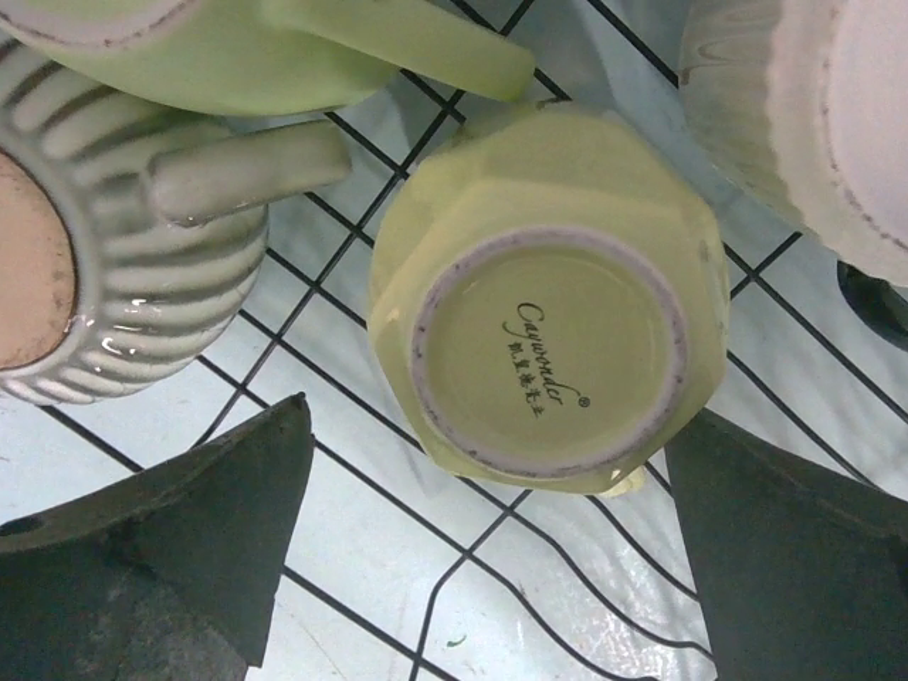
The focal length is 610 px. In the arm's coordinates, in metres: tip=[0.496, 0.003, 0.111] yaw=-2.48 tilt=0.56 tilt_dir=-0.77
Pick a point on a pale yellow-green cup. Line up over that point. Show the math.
Pale yellow-green cup: pixel (230, 57)
Where the gripper would land: (486, 410)
Error right in the image ≈ -0.046 m
Error up in the image ≈ 0.078 m
Image right, in the arm's axes = (cos(yaw), sin(yaw)) = (cos(-2.48), sin(-2.48)) = (-0.789, -0.614)
Image up, in the arm's axes = (-sin(yaw), cos(yaw)) = (0.614, -0.789)
Move = error right × image right + error up × image up = -0.046 × (-0.789, -0.614) + 0.078 × (0.614, -0.789) = (0.084, -0.033) m
Target = tip + move = (0.496, 0.003) + (0.084, -0.033) = (0.580, -0.030) m
Distance to move = √(0.084² + (-0.033)²) = 0.090 m
Lined up already (within 0.02 m)? 0.090 ≥ 0.02, so no
